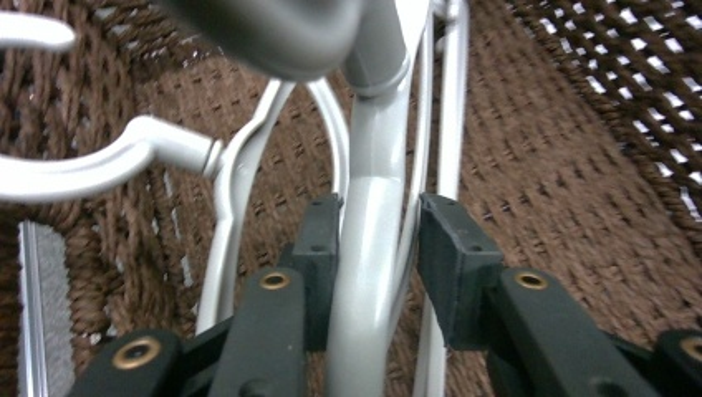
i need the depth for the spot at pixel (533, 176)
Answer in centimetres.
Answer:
19.2 cm.
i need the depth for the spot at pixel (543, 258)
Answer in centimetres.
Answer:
17.3 cm.
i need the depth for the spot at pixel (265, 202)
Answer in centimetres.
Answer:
20.1 cm.
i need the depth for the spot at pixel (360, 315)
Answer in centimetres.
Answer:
7.7 cm.
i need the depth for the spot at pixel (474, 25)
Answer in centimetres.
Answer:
24.3 cm.
